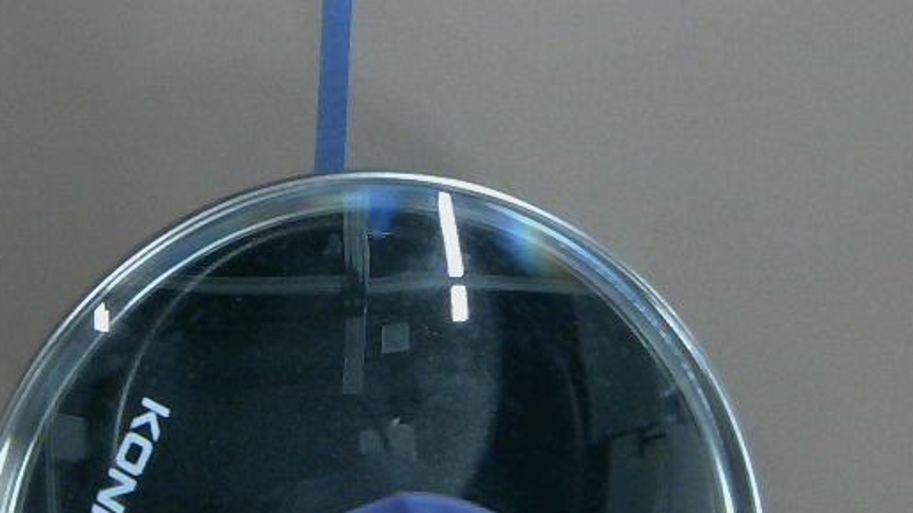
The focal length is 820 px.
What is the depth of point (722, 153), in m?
0.288
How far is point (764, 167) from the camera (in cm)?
28.9
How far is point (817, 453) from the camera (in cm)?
28.1
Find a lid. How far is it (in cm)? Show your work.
Position in the image: (151, 442)
Opposite edges: (29, 370), (709, 370)
Size in the image = 709 - 29 = 680 px
Actual size ~ 16.7 cm
Depth = focal length * actual size / size in the image = 820 * 16.7 / 680 = 20.1 cm
